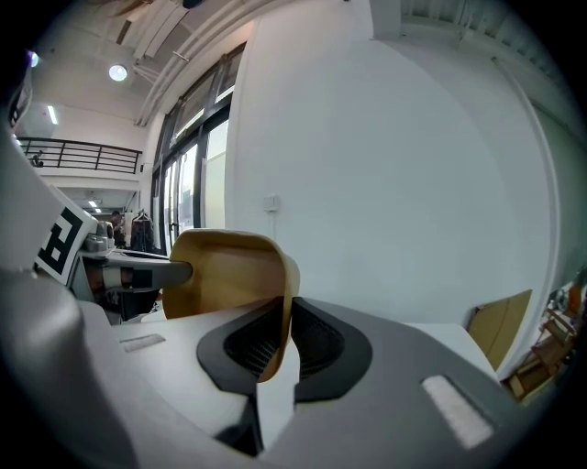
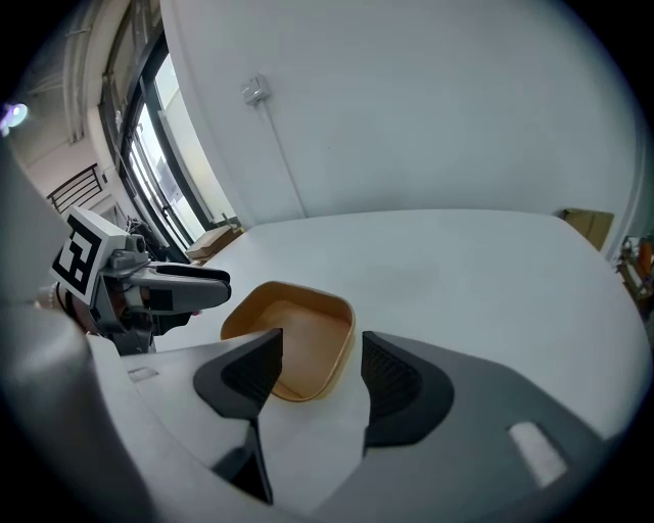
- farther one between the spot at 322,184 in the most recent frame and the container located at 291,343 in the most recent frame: spot at 322,184 in the most recent frame
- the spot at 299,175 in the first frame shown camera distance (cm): 64.6
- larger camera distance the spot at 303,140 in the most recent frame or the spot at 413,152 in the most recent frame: spot at 303,140 in the most recent frame
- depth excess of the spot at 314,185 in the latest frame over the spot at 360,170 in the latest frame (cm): 7.7
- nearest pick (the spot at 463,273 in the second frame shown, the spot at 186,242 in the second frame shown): spot at 463,273 in the second frame shown
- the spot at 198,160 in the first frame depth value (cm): 149.3
